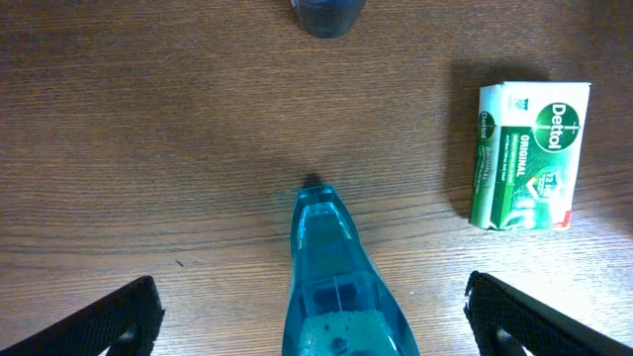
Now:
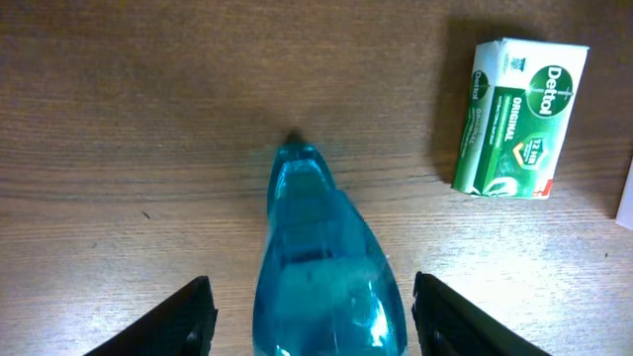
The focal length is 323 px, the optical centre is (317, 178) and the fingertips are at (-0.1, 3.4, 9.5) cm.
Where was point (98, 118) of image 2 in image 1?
[136, 177]
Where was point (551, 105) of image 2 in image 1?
[559, 139]
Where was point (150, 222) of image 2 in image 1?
[183, 270]
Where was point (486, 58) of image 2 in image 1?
[490, 100]
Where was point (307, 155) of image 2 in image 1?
[325, 198]
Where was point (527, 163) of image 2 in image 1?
[542, 196]
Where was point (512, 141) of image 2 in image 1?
[525, 177]
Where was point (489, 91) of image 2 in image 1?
[496, 130]
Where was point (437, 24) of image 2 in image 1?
[441, 70]
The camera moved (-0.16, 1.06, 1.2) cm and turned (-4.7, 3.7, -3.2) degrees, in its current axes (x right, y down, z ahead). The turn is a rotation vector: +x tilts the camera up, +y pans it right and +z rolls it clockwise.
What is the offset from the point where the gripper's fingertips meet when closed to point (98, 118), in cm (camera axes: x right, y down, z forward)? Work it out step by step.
Match in image 1: (136, 177)
Lens distortion: small
Corrected for the turn = (136, 177) rotated by (4.7, -3.7, 3.2) degrees = (108, 139)
Parallax in y = 139 - 118 = 21 px
Pixels from centre = 139 - 178 = -39 px
Depth = (focal length × move down - pixels from centre × move ahead) / parallax = (323 × 1.06 - (-39) × 1.2) / 21 = (342.38 - (-46.8)) / 21 = 389.18 / 21 = 18.5 cm
Right of the camera ≈ -12.7 cm
Down from the camera ≈ -3.5 cm
From the fingertips = (right, down, depth) - fingertips = (-12.7, -3.5, 18.5) - (-0.1, 3.4, 9.5) = (-12.6, -6.9, 9.0) cm
Between the fingers? no
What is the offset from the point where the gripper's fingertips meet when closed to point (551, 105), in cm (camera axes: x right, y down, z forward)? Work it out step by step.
Match in image 1: (559, 139)
Lens distortion: small
Corrected for the turn = (559, 139) rotated by (4.7, -3.7, 3.2) degrees = (533, 127)
Parallax in y = 127 - 105 = 22 px
Pixels from centre = 127 - 178 = -51 px
Depth = (focal length × move down - pixels from centre × move ahead) / parallax = (323 × 1.06 - (-51) × 1.2) / 22 = (342.38 - (-61.2)) / 22 = 403.58 / 22 = 18.3 cm
Right of the camera ≈ 13.5 cm
Down from the camera ≈ -4.2 cm
From the fingertips = (right, down, depth) - fingertips = (13.5, -4.2, 18.3) - (-0.1, 3.4, 9.5) = (13.6, -7.6, 8.8) cm
Between the fingers? no
